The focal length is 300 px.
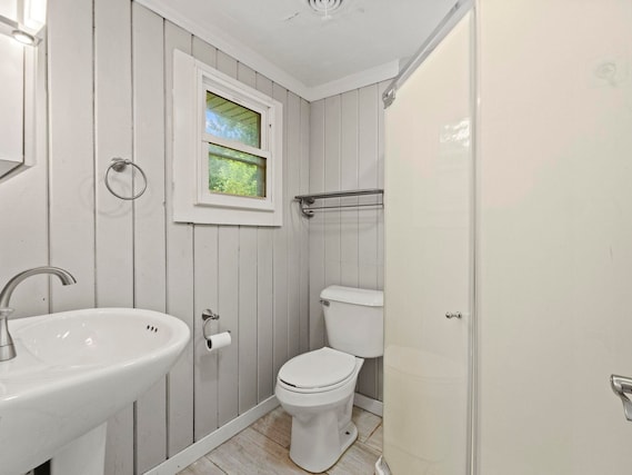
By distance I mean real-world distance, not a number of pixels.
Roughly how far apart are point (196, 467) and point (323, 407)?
705mm

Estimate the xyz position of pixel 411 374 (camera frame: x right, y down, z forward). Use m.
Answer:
(0.39, 0.55, 1.22)

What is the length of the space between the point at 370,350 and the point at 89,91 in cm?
185

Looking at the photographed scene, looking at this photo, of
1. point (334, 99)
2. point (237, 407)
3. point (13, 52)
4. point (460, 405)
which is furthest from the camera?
point (334, 99)

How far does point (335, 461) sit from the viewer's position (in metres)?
1.53

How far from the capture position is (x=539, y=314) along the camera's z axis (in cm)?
71

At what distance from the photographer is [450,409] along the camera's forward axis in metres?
0.99

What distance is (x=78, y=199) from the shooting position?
1.14 metres

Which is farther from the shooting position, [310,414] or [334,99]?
[334,99]

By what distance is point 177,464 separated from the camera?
142cm

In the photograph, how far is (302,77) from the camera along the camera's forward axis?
6.79 feet

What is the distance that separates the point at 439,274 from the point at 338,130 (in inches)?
56.0

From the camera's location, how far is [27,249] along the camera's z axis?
1016mm

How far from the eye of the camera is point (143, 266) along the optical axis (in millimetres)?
1326

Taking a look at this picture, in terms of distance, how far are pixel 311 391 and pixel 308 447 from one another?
333mm

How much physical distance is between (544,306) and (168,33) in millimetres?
1790

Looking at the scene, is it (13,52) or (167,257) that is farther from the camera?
(167,257)

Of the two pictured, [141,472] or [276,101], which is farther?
[276,101]

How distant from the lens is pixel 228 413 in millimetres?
1682

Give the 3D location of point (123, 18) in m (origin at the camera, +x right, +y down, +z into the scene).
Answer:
(-0.81, -0.92, 1.25)

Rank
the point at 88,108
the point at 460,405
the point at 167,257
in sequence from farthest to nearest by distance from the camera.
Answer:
1. the point at 167,257
2. the point at 88,108
3. the point at 460,405

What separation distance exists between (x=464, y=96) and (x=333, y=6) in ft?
3.00

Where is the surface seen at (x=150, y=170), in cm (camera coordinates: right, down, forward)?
(-75, -30, 135)
